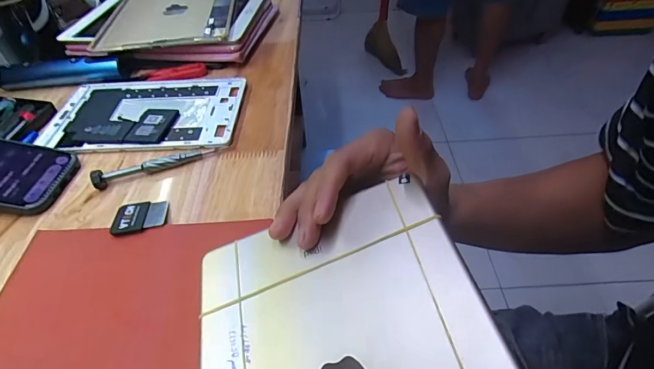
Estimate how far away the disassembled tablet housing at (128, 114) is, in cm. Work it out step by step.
Edge pixels: (49, 121), (239, 114)
Real size across the line of sight ≈ 21.2 cm
Size in pixels = √((239 − 49)² + (121 − 114)²) = 190 px
Focal length ≈ 390 px
Depth = focal length × real size / size in pixels = 390 × 21.2 / 190 = 43.5 cm
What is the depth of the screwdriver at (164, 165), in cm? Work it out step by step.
Edge pixels: (89, 175), (224, 147)
Real size across the line of sight ≈ 13.2 cm
Size in pixels = √((224 − 89)² + (175 − 147)²) = 138 px
Depth = focal length × real size / size in pixels = 390 × 13.2 / 138 = 37.3 cm
